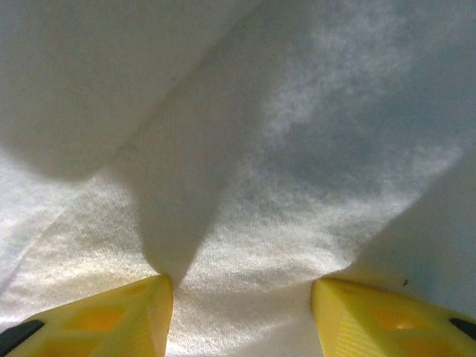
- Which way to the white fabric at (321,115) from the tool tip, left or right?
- Should be right.
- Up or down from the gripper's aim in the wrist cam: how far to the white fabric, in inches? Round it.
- That's 2 inches up, gripper frame.
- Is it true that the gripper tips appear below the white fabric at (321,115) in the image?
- Yes.
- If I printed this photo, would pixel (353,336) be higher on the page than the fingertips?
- No.
